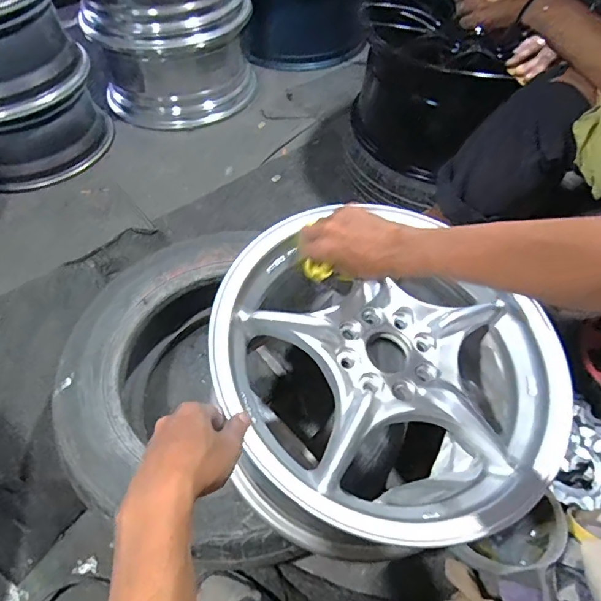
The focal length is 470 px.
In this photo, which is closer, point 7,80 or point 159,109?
point 7,80

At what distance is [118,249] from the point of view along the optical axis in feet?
3.440

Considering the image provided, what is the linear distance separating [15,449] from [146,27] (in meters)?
1.042

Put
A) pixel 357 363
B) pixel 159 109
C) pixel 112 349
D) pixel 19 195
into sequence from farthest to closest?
1. pixel 159 109
2. pixel 19 195
3. pixel 112 349
4. pixel 357 363

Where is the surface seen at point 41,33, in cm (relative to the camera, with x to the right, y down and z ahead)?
(-61.0, -62.9, 109.7)

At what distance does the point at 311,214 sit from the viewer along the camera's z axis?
1.977 feet

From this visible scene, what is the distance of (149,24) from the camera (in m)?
1.198

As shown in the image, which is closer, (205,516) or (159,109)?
(205,516)

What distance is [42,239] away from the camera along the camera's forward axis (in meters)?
1.119

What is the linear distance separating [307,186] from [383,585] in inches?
33.75

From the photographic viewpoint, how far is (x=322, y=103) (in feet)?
4.490

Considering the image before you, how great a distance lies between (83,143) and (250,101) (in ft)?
1.666

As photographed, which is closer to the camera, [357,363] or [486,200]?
[357,363]

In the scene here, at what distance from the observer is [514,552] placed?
2.192 ft

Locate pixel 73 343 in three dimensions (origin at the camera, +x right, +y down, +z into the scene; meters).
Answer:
(-0.352, 0.066, 0.722)

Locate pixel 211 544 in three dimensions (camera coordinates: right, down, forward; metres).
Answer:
(-0.108, 0.296, 0.566)

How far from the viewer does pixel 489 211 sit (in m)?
0.784

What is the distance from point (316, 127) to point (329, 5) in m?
0.335

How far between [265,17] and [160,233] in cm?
78.2

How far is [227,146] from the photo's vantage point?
1.307m

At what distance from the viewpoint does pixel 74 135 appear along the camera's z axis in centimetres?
125.0

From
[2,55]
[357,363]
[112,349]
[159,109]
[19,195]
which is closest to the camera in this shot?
[357,363]

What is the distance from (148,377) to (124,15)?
36.17 inches
